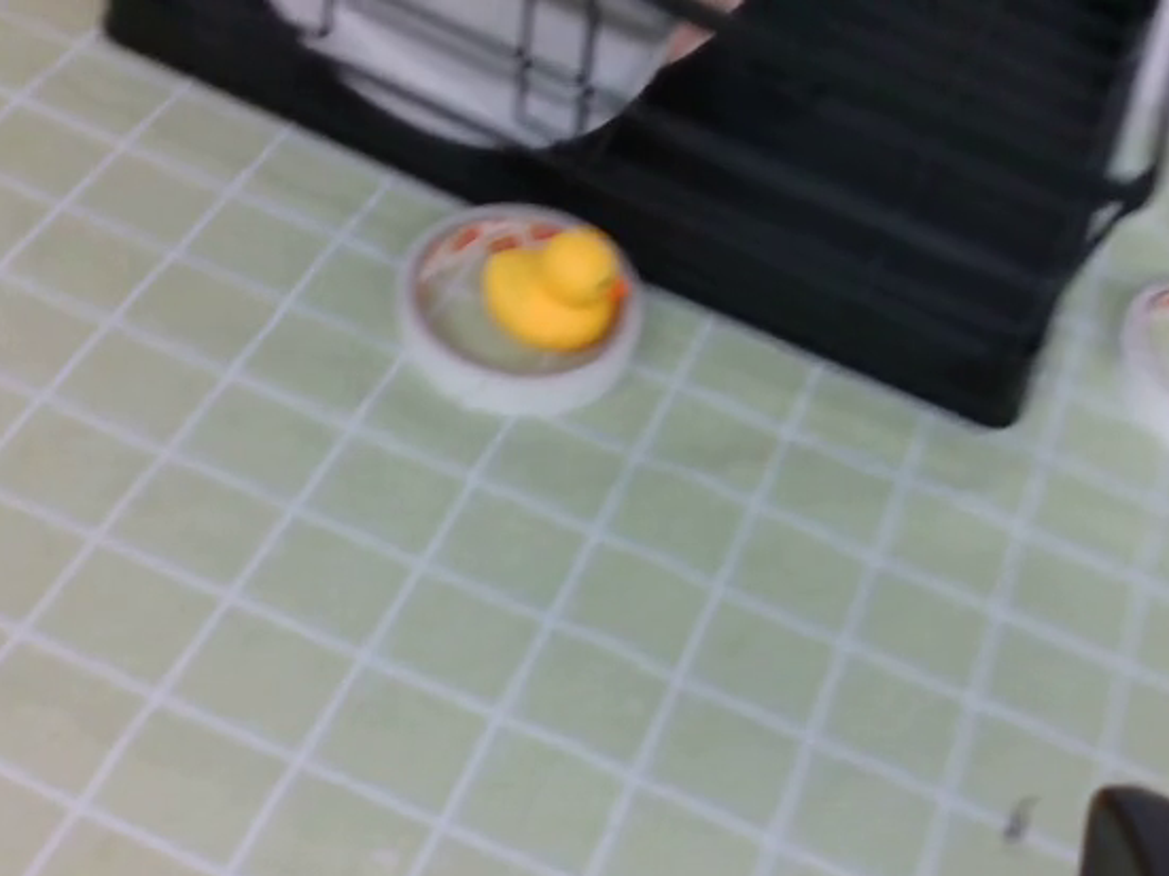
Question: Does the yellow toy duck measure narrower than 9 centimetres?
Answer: yes

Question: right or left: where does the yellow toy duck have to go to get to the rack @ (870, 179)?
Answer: right

